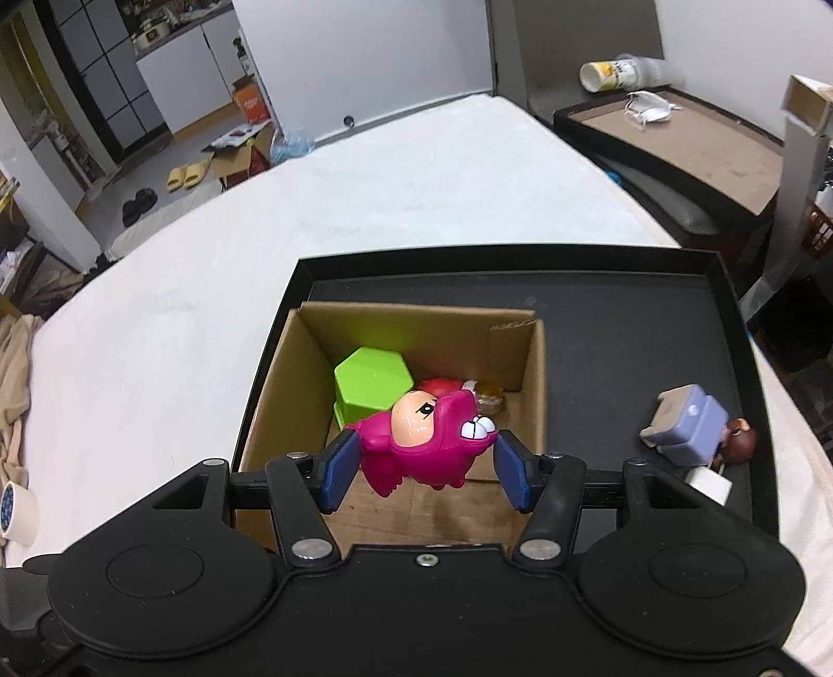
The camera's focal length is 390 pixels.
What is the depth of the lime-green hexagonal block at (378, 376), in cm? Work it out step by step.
Physical size ≈ 4.8 cm
Endpoints: (335, 394), (406, 366)
Size in pixels = √((406 − 335)² + (394 − 366)²) = 76 px
Depth = focal length × physical size / size in pixels = 390 × 4.8 / 76 = 24.6 cm
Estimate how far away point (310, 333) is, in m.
0.242
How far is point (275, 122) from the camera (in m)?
1.222
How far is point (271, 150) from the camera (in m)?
1.177
